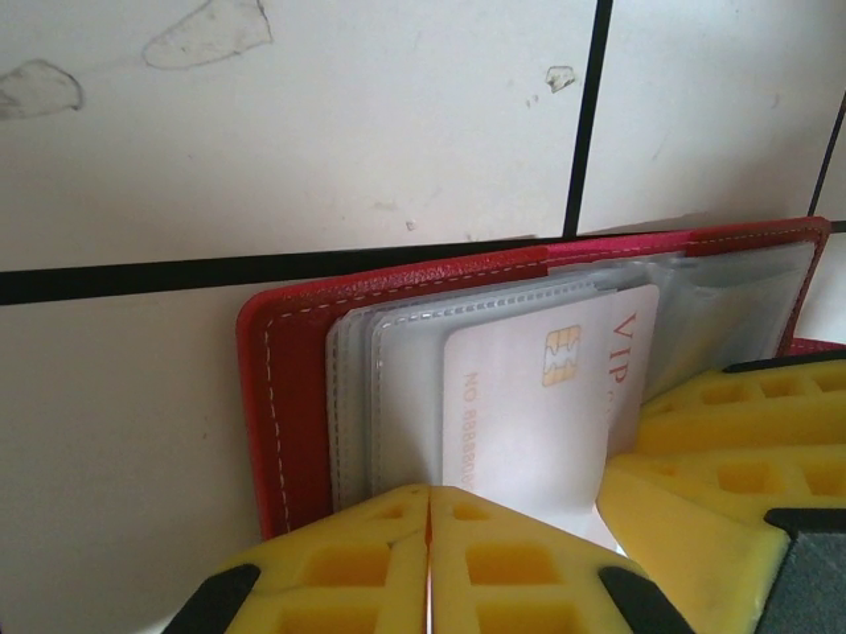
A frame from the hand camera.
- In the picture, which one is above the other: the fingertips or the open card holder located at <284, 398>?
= the open card holder located at <284, 398>
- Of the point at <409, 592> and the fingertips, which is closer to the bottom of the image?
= the point at <409, 592>
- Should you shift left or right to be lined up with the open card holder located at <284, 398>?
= left
